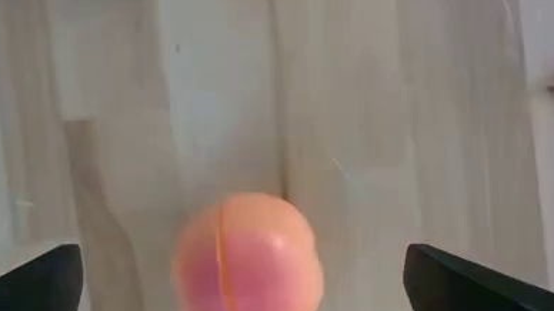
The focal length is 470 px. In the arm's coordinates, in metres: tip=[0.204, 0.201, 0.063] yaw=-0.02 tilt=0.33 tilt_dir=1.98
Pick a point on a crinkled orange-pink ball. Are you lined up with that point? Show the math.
Crinkled orange-pink ball: pixel (246, 270)
Spot straight below the gripper: (264, 241)
Gap right in the image ≈ -0.006 m
Gap up in the image ≈ -0.008 m
Image right, in the arm's axes = (cos(yaw), sin(yaw)) = (cos(-0.02), sin(-0.02)) = (1.000, -0.020)
Image up, in the arm's axes = (-sin(yaw), cos(yaw)) = (0.020, 1.000)
Move = gap right × image right + gap up × image up = -0.006 × (1.000, -0.020) + (-0.008) × (0.020, 1.000) = (-0.006, -0.008) m
Goal = tip + move = (0.204, 0.201) + (-0.006, -0.008) = (0.198, 0.193) m
Length of the move = √((-0.006)² + (-0.008)²) = 0.010 m
Lined up (within 0.02 m)? 0.010 < 0.02, so yes
